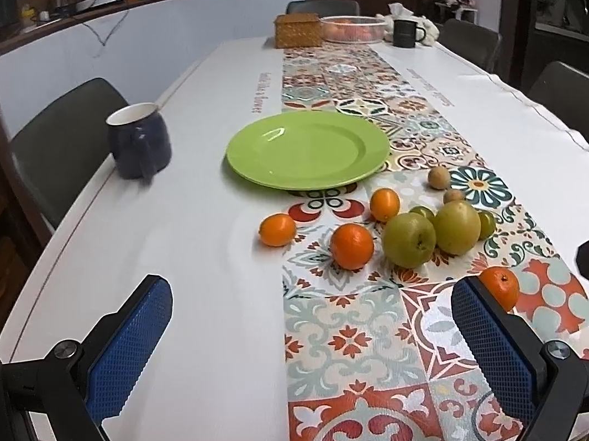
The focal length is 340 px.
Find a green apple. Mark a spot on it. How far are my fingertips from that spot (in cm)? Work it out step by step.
Where the fingertips would meet: pixel (311, 270), depth ≈ 13.1 cm
Green apple: pixel (408, 239), depth ≈ 27.2 cm
Ahead = object depth - fingertip depth = 27.2 - 13.1 = 14.1 cm
Right of the fingertips ≈ 8.1 cm
Down from the fingertips ≈ 1.3 cm
Straight-line distance = √(ahead² + right² + down²) = √(14.1² + 8.1² + 1.3²) = 16.3 cm
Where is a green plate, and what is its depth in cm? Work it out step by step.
Position in the image: (308, 149)
Edge pixels: (225, 151), (390, 151)
Size in pixels = 390 - 225 = 165 px
True size ≈ 21.8 cm
Depth = focal length · true size / size in pixels = 340 · 21.8 / 165 = 44.9 cm
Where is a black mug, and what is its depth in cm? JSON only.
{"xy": [407, 33], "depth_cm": 105.9}
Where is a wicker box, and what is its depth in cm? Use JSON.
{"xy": [298, 30], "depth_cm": 106.0}
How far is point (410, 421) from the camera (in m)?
0.178
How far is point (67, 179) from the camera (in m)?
0.430
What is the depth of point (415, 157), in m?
0.459
